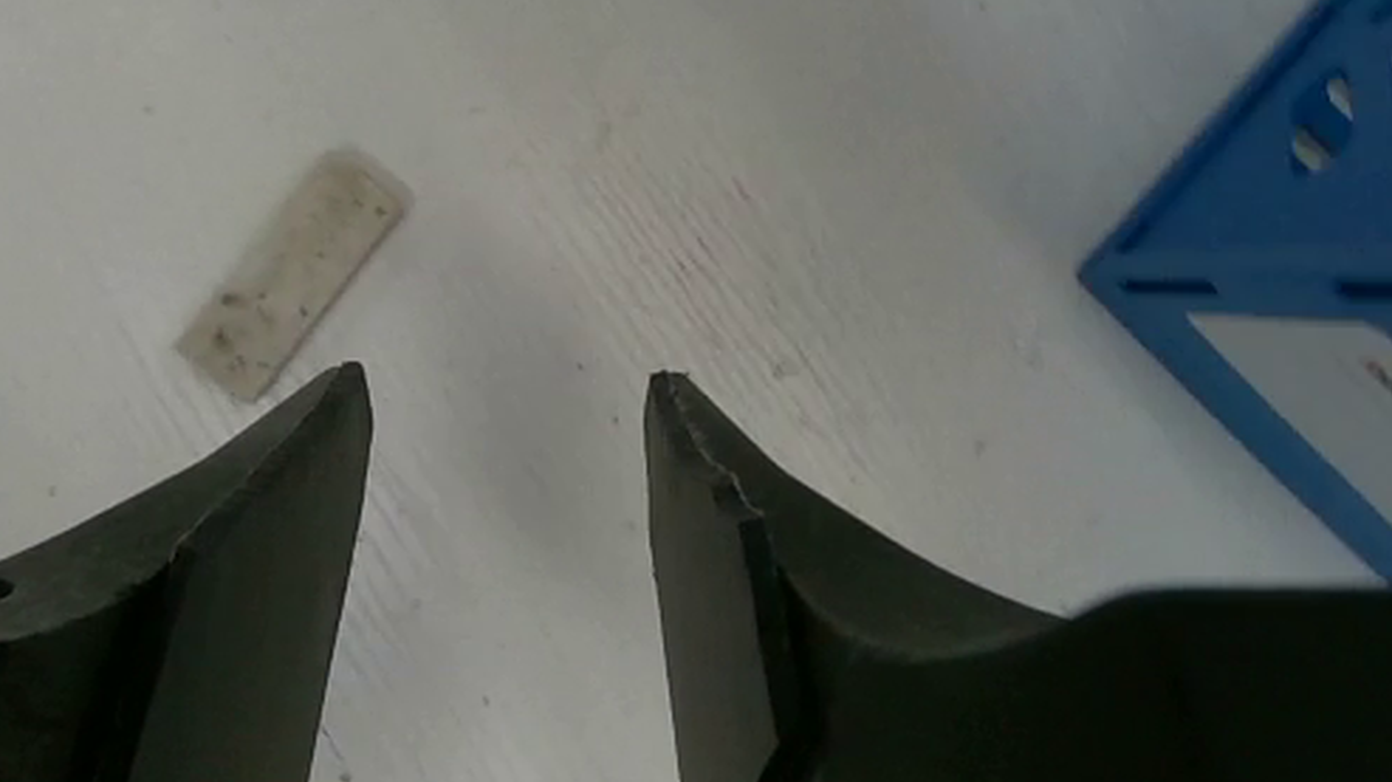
- Jaw opening for the small pale block?
- 2.0 cm
- From this vantage point, how far off is the small pale block?
A) 60.7 cm B) 23.3 cm C) 37.6 cm
- B
